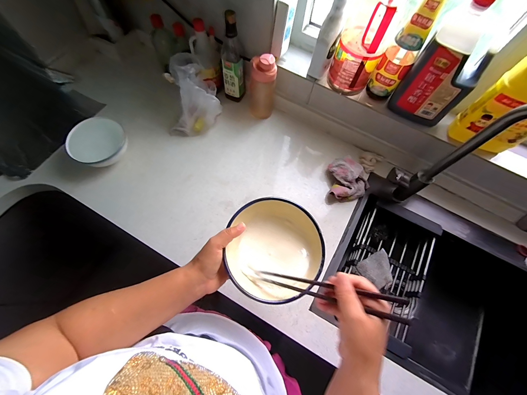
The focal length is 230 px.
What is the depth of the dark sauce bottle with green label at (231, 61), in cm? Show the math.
Endpoints: (228, 9), (236, 101)
True size ≈ 29.9 cm
Size in the image = √((236 - 228)² + (101 - 9)²) = 92 px
Distance from the camera = focal length · true size / size in the image = 230 · 29.9 / 92 = 74.8 cm
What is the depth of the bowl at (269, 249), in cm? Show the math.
Endpoints: (272, 196), (272, 304)
True size ≈ 20.1 cm
Size in the image = 304 - 196 = 108 px
Distance from the camera = focal length · true size / size in the image = 230 · 20.1 / 108 = 42.8 cm
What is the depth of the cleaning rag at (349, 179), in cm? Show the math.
Endpoints: (347, 156), (347, 201)
True size ≈ 13.8 cm
Size in the image = 201 - 156 = 45 px
Distance from the camera = focal length · true size / size in the image = 230 · 13.8 / 45 = 70.5 cm
